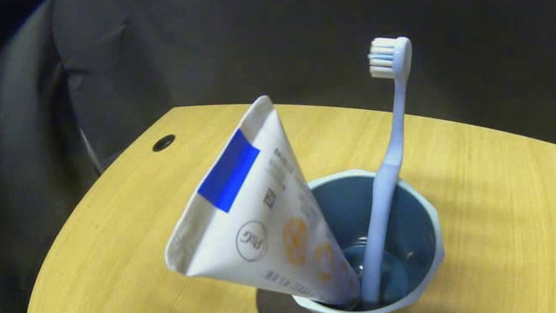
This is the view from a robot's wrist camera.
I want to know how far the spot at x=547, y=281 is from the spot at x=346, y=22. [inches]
15 in.
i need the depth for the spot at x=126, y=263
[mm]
274 mm.
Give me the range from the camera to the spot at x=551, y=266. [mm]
121 mm.
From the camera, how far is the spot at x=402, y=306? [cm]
8 cm.
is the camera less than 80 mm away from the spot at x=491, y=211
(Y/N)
N.
